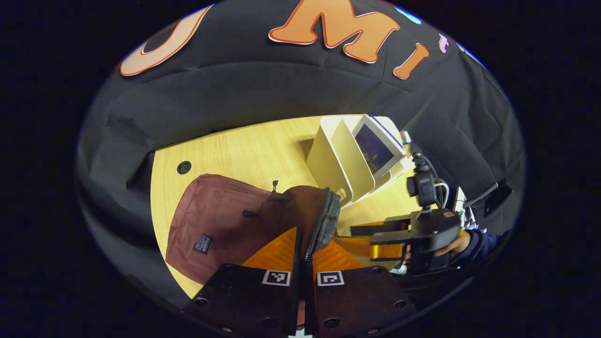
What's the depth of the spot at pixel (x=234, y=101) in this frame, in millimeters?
That's 360 mm.
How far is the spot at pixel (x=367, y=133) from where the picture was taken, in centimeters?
Maybe 37.3 cm.
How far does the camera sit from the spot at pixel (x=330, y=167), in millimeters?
373 mm or so.
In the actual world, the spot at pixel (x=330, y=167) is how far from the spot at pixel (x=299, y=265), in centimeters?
That's roughly 31.2 cm.
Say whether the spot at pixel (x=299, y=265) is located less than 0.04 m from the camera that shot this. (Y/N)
N
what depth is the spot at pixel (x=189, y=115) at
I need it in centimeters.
32.2 cm from the camera.
